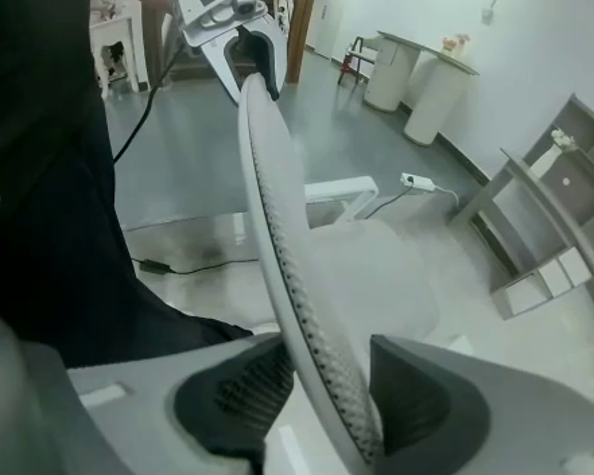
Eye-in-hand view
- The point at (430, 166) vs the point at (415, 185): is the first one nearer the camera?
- no
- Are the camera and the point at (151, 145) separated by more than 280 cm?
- no
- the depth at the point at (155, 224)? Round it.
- 86 cm
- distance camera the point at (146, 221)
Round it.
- 86 cm
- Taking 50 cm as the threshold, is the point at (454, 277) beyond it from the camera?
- yes
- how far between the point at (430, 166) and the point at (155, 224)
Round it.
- 189 cm
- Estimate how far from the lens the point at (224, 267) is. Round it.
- 114 cm
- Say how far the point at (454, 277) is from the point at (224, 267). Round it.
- 151 cm
